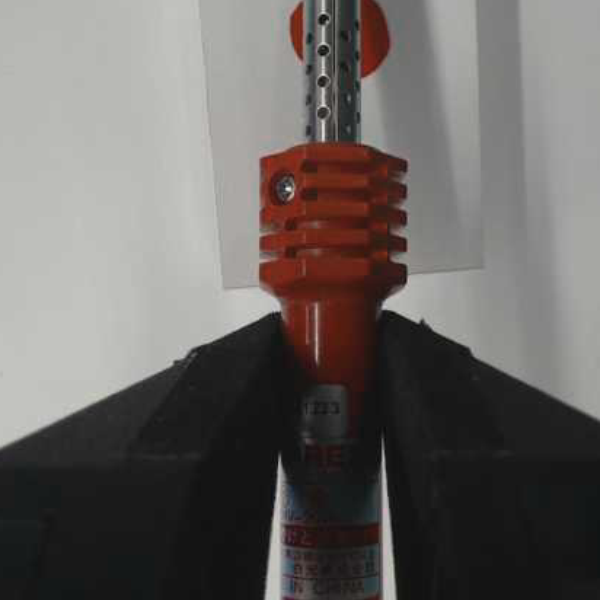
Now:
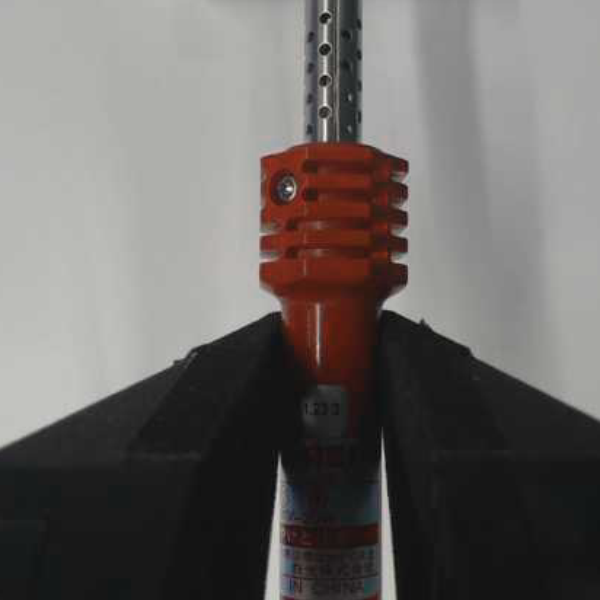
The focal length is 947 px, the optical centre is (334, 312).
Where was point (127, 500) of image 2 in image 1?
on the gripper
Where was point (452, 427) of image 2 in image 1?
on the gripper
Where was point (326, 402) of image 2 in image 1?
moved
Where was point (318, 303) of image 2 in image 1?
moved
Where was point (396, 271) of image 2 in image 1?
on the gripper
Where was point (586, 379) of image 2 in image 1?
out of view
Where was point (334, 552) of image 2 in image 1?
moved
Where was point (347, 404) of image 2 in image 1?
moved
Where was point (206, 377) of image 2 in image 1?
on the gripper
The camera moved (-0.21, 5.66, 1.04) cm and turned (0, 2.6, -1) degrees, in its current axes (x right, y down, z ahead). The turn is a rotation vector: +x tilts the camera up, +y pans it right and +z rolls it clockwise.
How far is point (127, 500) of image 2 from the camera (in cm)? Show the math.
Match in image 1: it moves with the camera, so can't triangulate
Depth by eye ≈ 7.5 cm
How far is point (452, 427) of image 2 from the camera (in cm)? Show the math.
Match in image 1: it moves with the camera, so can't triangulate
Depth by eye ≈ 9.1 cm
